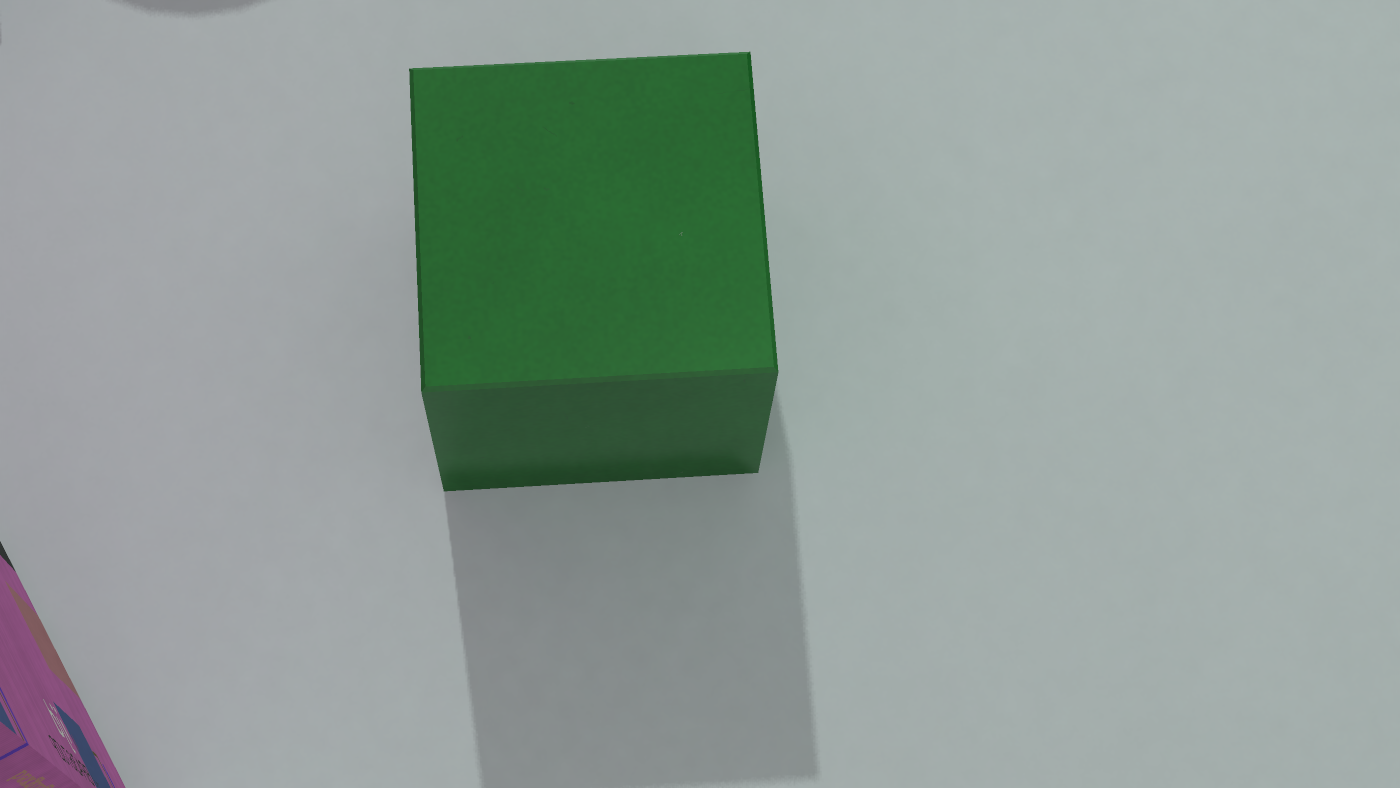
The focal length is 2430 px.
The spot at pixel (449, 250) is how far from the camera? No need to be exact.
11 in
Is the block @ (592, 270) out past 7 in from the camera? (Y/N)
Y
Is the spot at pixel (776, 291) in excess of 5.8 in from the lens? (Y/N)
Y
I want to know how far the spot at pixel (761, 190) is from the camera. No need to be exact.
11 in
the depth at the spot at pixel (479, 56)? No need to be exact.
13 in
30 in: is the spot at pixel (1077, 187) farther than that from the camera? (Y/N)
N
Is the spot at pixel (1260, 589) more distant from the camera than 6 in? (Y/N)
Y
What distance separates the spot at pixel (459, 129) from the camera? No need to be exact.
11 in
